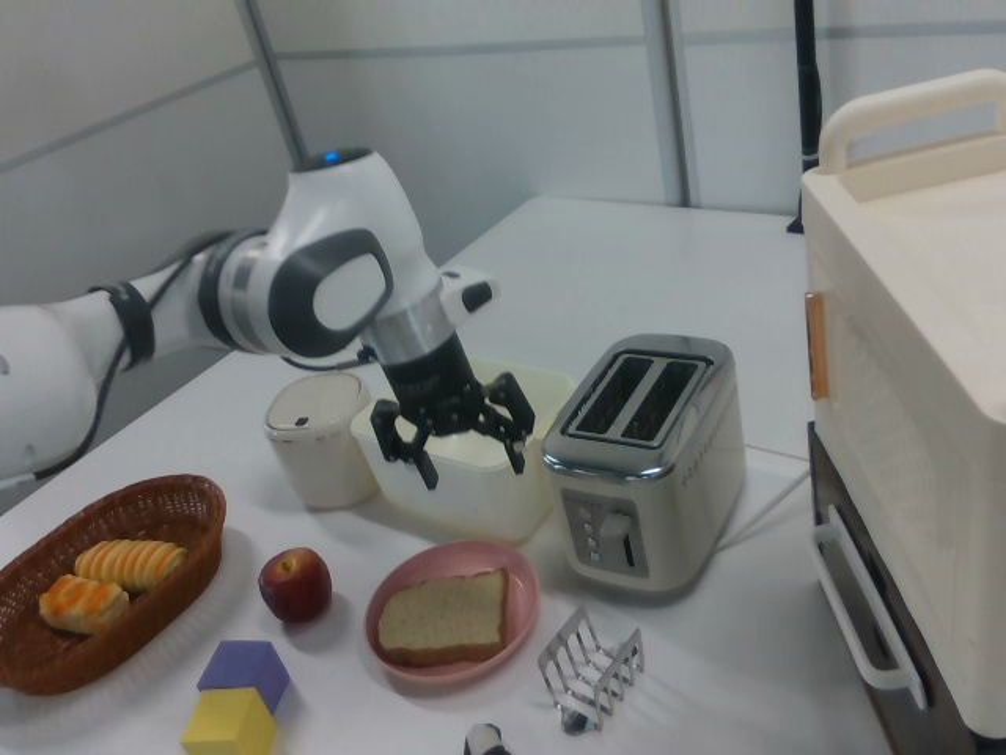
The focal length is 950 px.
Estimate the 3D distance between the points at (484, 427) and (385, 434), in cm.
9.9
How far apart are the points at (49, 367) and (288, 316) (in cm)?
18.1
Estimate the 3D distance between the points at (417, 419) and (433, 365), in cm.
8.3
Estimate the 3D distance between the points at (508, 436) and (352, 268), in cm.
24.9
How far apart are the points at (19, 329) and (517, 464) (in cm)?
47.2
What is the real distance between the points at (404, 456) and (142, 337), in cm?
28.9
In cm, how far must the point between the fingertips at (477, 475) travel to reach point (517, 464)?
5.1
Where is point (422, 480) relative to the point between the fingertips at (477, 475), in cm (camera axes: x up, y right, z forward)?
-0.5, -5.4, 0.3
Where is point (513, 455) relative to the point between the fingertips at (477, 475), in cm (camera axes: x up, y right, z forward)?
2.3, 3.5, -3.6
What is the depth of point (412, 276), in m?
0.788
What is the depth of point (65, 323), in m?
0.597
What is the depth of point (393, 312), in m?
0.790
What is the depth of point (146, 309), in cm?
73.0
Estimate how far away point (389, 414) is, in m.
0.902
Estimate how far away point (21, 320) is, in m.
0.570
